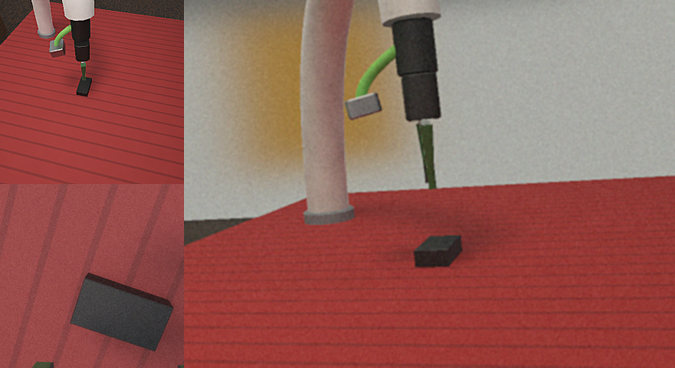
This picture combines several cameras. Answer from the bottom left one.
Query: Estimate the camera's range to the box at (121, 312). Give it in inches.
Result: 6.8 in, roughly.
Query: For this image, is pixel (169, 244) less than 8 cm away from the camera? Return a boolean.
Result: False
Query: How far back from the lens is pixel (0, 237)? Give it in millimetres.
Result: Around 196 mm.
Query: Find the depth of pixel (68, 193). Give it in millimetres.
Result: It's about 178 mm away.
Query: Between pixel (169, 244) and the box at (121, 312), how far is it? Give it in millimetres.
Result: Looks like 73 mm.
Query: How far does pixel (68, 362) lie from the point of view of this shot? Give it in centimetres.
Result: I'd say 21.6 cm.
